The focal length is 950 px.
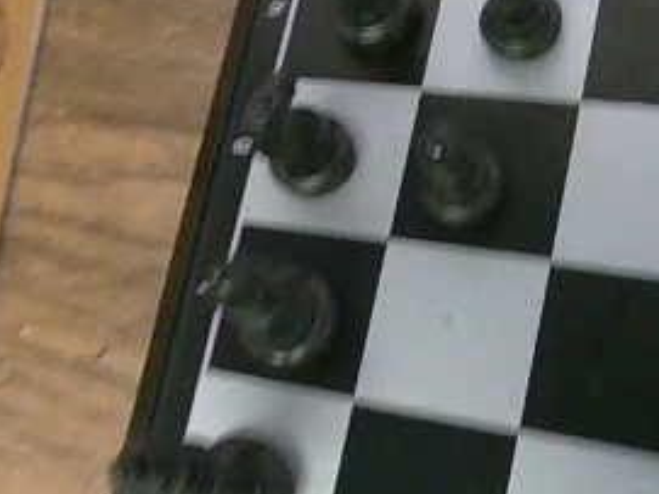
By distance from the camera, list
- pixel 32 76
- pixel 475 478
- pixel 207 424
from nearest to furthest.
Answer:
pixel 475 478, pixel 207 424, pixel 32 76

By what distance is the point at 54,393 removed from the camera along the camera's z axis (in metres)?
0.219

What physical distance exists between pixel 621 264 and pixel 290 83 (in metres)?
0.068

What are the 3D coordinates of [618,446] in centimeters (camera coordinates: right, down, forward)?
(5.0, 3.4, 15.9)

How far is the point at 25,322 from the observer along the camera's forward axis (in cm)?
22.7

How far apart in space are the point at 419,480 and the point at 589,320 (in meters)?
0.042

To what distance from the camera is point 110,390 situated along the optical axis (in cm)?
21.4

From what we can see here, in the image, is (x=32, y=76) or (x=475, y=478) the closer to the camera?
(x=475, y=478)

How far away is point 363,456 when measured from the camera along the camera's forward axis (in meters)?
0.174

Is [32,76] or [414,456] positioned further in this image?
[32,76]

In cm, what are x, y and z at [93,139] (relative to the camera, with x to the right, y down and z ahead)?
(-5.7, -2.6, 23.6)

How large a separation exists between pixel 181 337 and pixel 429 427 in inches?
2.18

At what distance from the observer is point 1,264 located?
23.5cm

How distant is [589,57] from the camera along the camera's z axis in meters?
0.182

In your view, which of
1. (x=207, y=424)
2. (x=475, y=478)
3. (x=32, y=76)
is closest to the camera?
(x=475, y=478)

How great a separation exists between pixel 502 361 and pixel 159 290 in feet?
0.279

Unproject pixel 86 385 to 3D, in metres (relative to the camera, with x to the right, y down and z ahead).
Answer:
(-0.055, 0.032, 0.217)

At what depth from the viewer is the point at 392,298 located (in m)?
0.181

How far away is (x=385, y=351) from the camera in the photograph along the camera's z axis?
178 mm

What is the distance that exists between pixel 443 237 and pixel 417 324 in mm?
18

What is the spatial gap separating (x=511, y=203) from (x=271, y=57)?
0.062m

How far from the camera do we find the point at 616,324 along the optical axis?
0.542ft
